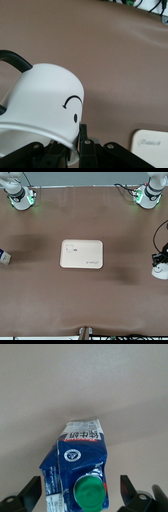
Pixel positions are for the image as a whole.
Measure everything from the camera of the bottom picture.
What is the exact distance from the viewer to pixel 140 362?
28.6 centimetres

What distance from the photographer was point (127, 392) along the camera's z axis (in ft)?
0.993

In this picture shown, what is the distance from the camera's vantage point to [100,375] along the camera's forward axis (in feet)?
0.960

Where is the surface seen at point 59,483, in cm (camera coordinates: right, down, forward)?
(-2.3, 5.4, 13.3)

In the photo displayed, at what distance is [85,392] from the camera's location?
0.302 metres

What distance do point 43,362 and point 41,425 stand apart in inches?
5.36

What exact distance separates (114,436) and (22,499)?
10.01 inches

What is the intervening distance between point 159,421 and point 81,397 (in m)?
0.197

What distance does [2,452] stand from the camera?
339 millimetres

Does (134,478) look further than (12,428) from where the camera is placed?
Yes

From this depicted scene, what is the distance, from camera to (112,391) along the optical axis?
11.88 inches

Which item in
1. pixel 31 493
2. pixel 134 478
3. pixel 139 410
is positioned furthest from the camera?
pixel 134 478

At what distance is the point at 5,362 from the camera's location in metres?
0.285

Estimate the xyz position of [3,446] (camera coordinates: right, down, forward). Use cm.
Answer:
(-19.6, 4.5, 33.4)

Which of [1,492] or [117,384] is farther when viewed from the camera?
[1,492]

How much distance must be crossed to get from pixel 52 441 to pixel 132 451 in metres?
0.203

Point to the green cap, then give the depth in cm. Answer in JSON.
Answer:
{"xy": [89, 494], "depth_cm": 12.8}

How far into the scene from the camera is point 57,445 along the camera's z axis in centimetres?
15.9
